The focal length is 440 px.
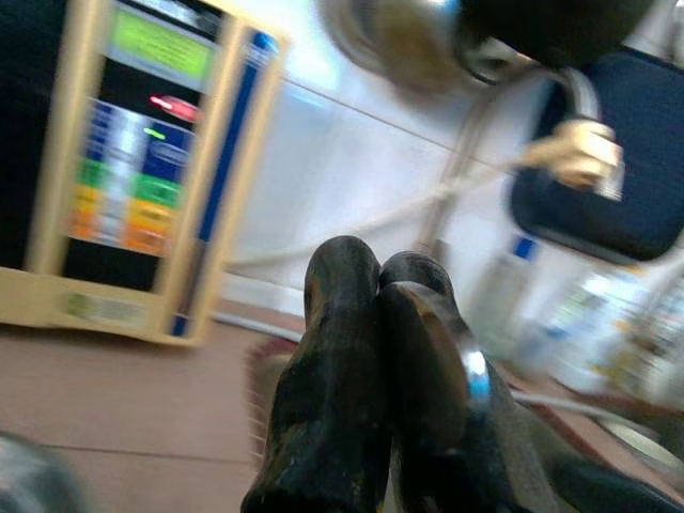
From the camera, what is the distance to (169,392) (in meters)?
0.341

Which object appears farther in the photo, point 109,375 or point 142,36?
point 109,375

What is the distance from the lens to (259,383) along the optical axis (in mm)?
411

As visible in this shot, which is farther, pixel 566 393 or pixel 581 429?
pixel 566 393

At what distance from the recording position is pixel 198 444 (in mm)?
301

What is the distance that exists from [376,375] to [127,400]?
0.313 metres

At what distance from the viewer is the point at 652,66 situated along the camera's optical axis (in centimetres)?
56.0

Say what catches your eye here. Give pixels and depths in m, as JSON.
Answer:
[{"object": "spoon bowl", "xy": [395, 37], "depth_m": 0.410}]

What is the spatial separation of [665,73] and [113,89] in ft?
2.149

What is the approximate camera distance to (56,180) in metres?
0.290

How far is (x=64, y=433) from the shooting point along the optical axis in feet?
0.880

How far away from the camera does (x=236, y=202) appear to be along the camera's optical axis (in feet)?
1.115

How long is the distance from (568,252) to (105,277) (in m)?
0.643

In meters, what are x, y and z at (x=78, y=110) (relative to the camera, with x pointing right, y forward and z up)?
(-0.175, 0.283, 0.096)

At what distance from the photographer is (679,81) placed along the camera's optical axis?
0.566m

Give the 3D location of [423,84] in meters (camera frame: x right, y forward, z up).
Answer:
(0.084, 0.446, 0.178)

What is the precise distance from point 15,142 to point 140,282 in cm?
12.2

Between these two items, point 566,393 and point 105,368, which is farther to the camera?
point 566,393
